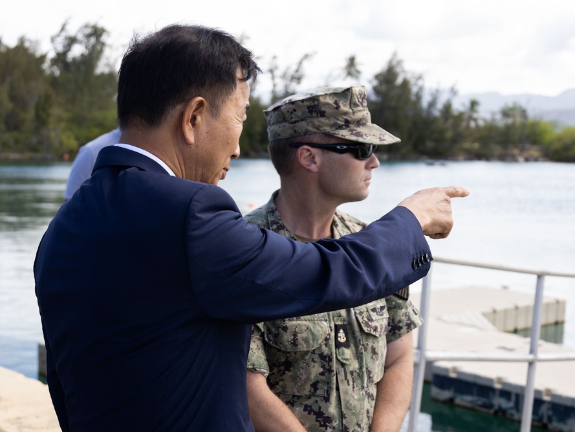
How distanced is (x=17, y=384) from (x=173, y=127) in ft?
8.48

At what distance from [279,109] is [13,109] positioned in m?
79.5

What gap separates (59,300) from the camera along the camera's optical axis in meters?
1.14

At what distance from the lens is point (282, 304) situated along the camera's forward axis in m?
1.13

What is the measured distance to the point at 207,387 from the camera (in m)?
1.14

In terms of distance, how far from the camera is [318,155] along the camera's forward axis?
2.06m

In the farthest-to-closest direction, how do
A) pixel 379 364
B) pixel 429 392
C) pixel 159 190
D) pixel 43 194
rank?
pixel 43 194, pixel 429 392, pixel 379 364, pixel 159 190

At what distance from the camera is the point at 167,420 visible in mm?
1122

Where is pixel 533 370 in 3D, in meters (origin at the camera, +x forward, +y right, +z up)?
(2.89, 1.01, -0.63)

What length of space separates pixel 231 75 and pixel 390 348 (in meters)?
1.19

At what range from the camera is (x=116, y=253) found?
108cm

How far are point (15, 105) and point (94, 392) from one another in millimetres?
81710

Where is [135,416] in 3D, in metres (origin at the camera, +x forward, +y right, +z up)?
(1.13, -0.24, -0.32)

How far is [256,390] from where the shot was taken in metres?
1.77

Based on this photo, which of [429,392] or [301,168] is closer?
[301,168]

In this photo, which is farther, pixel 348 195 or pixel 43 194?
pixel 43 194

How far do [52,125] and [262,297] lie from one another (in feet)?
256

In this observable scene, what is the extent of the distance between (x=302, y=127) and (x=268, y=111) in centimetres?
17

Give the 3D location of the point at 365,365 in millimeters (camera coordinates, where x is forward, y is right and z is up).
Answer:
(1939, 214, -411)

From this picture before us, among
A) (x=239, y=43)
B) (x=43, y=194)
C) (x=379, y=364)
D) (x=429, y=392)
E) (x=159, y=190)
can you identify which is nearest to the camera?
(x=159, y=190)

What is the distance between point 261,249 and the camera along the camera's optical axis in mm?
1110

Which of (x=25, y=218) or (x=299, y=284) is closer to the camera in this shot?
(x=299, y=284)

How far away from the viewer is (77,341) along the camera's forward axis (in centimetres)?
113
